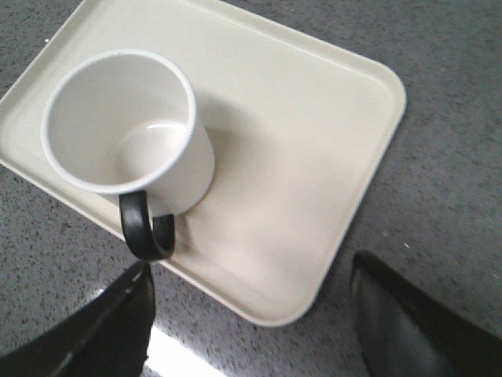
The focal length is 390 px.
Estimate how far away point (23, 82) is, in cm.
34.6
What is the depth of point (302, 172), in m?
0.301
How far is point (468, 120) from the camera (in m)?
0.306
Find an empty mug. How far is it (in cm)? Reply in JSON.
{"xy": [129, 129], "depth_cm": 32.3}
